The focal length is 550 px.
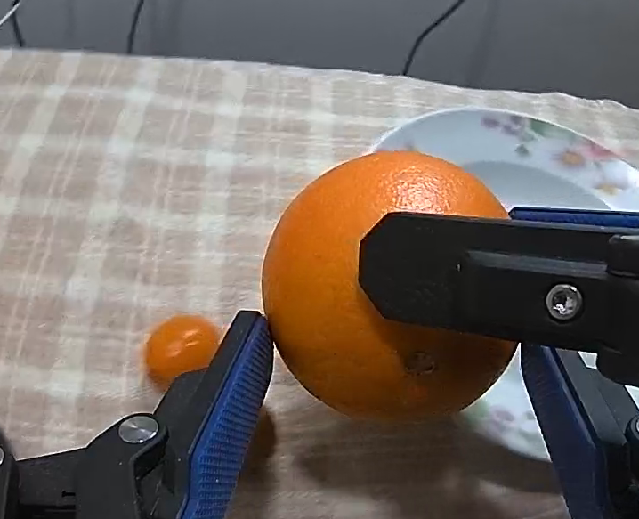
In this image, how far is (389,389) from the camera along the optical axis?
10.6 cm

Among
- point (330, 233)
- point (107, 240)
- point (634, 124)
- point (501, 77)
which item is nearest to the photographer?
point (330, 233)

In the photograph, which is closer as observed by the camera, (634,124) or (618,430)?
(618,430)

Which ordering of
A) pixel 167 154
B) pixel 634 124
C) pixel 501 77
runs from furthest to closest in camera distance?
pixel 501 77, pixel 634 124, pixel 167 154

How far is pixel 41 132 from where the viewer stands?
0.243 meters

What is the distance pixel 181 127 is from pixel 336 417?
16.0 cm

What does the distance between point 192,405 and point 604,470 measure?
6.7 centimetres

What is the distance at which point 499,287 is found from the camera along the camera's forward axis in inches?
2.81

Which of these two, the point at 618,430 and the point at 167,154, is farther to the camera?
the point at 167,154

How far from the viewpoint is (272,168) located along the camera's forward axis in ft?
0.841

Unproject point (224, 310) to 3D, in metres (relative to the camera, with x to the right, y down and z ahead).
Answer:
(-0.036, 0.020, 0.206)

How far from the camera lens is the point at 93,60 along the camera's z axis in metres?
0.279

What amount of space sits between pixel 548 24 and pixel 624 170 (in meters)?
0.281

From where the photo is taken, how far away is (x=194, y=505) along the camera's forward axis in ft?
0.243

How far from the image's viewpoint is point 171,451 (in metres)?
0.081

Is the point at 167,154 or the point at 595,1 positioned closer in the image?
the point at 167,154

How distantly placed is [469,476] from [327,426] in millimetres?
52

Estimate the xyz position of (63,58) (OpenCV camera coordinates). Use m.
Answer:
(-0.152, -0.109, 0.278)

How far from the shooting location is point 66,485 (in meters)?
0.075

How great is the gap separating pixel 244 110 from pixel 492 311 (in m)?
0.232

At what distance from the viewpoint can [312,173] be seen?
0.850 feet

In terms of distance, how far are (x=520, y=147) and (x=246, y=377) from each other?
8.03 inches

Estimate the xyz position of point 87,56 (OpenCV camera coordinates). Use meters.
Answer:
(-0.138, -0.111, 0.282)
